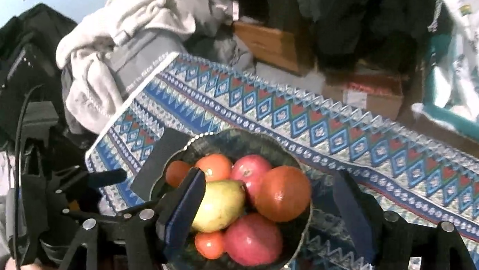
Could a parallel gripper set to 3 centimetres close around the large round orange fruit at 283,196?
No
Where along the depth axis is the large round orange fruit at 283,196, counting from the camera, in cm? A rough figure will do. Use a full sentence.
From the lens, the large round orange fruit at 283,196 is about 22 centimetres away.
